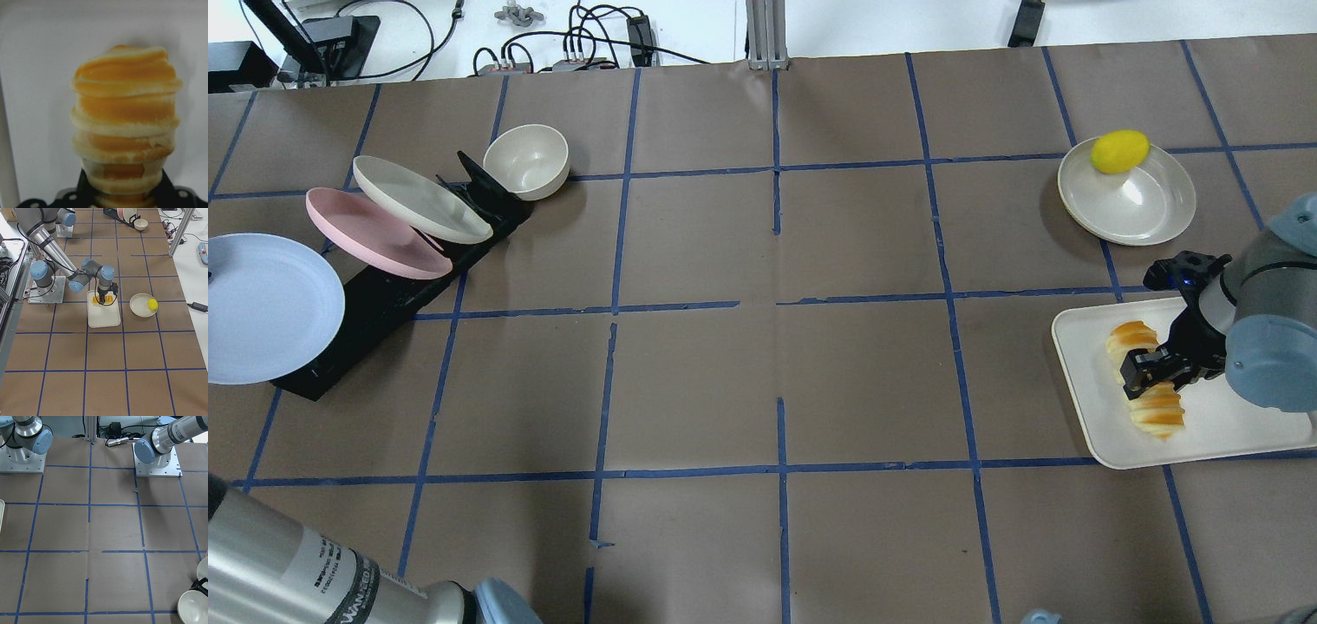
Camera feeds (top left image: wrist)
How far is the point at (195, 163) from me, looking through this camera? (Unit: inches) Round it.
6
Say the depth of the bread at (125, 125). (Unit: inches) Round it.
4
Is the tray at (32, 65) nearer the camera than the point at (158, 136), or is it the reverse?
point at (158, 136)
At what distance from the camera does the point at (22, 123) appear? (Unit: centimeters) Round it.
15
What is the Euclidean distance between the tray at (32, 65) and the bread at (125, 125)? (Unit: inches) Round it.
3
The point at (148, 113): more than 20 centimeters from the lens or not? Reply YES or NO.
NO
